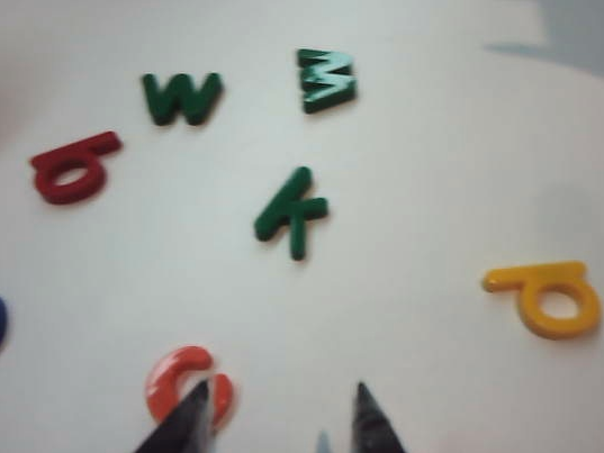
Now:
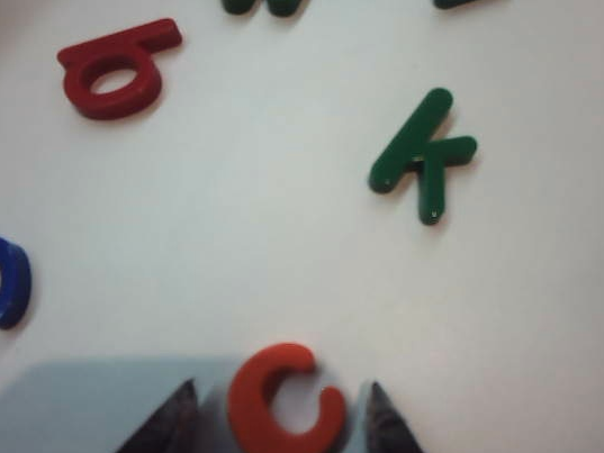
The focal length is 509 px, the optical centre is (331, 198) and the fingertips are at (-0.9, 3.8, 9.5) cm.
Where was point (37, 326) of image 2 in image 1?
[12, 351]
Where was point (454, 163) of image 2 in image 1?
[313, 217]
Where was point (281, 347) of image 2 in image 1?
[186, 349]
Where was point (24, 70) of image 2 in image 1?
[5, 172]
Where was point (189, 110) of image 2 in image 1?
[125, 193]
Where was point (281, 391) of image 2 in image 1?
[184, 378]
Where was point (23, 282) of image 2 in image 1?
[0, 322]
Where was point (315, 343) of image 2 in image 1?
[210, 345]
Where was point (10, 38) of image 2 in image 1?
out of view
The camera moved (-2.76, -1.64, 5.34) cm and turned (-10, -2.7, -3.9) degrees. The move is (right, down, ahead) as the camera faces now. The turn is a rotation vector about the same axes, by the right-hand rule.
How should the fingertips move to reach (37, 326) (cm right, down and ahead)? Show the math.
In image 1: (12, 351)
Lens distortion: small
Without the rotation = (12, 351) rotated by (10, 2.7, 3.9) degrees = (48, 236)
Disparity in y = 236 - 326 = -90 px
Pixels from centre = 236 - 198 = 38 px
Depth = (focal length · move down - pixels from centre · move ahead) / disparity = (509 · (-1.64) - 38 · 5.34) / (-90) = (-834.76 - 202.92) / (-90) = -1037.68 / (-90) = 11.5 cm
Right of the camera = (x - centre x) · depth / focal length = (37 - 331) · 11.5 / 509 = -6.6 cm
Down from the camera = (y - centre y) · depth / focal length = (326 - 198) · 11.5 / 509 = 2.9 cm
Offset = (right, down, depth) - fingertips = (-6.6, 2.9, 11.5) - (-0.9, 3.8, 9.5) = (-5.7, -0.9, 2.0) cm
Between the fingers? no
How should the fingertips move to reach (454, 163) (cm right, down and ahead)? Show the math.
In image 1: (313, 217)
Lens distortion: small
Without the rotation = (313, 217) rotated by (10, 2.7, 3.9) degrees = (339, 127)
Disparity in x = 339 - 454 = -115 px
Pixels from centre = 339 - 331 = 8 px
Depth = (focal length · move right - pixels from centre · move ahead) / disparity = (509 · (-2.76) - 8 · 5.34) / (-115) = (-1404.84 - 42.72) / (-115) = -1447.56 / (-115) = 12.6 cm
Right of the camera = (x - centre x) · depth / focal length = (454 - 331) · 12.6 / 509 = 3.0 cm
Down from the camera = (y - centre y) · depth / focal length = (163 - 198) · 12.6 / 509 = -0.9 cm
Offset = (right, down, depth) - fingertips = (3.0, -0.9, 12.6) - (-0.9, 3.8, 9.5) = (3.9, -4.7, 3.1) cm
Between the fingers? no
